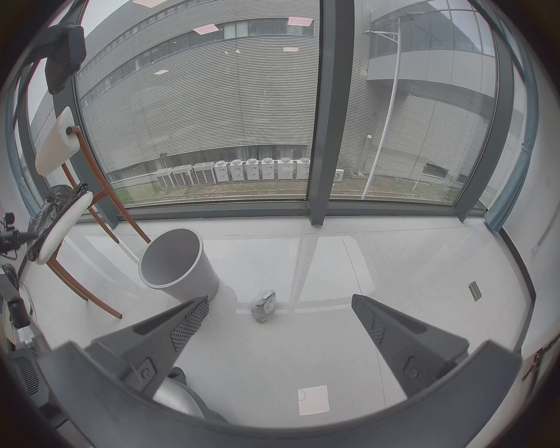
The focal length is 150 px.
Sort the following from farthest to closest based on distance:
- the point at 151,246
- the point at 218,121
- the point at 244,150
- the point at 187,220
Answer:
the point at 187,220 → the point at 244,150 → the point at 218,121 → the point at 151,246

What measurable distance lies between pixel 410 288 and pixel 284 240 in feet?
2.148

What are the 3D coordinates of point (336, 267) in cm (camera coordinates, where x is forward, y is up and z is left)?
(63.9, -18.7, -25.4)

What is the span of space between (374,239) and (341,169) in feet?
1.387

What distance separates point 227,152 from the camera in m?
0.708

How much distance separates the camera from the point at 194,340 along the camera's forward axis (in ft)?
1.360

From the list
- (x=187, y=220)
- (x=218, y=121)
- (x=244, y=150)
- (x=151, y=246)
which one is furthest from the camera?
(x=187, y=220)

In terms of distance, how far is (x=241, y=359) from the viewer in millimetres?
387

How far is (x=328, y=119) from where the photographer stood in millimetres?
458

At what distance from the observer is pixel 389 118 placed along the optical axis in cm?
56.1

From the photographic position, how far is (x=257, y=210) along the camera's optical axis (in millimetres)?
851

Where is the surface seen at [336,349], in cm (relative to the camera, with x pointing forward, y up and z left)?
(40.4, -42.1, -19.3)

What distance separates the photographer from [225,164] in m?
0.754

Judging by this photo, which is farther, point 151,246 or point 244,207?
point 244,207

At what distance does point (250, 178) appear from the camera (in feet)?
2.717

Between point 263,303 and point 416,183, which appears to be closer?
point 263,303

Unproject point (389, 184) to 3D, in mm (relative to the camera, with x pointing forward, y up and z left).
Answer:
(848, 266, -727)

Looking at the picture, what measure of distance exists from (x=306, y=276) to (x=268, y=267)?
16.4cm

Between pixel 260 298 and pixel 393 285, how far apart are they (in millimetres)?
584

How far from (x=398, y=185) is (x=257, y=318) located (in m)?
1.127

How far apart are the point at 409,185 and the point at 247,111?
3.646ft

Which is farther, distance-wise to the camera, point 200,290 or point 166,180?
point 166,180

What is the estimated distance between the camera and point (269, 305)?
49.7 centimetres
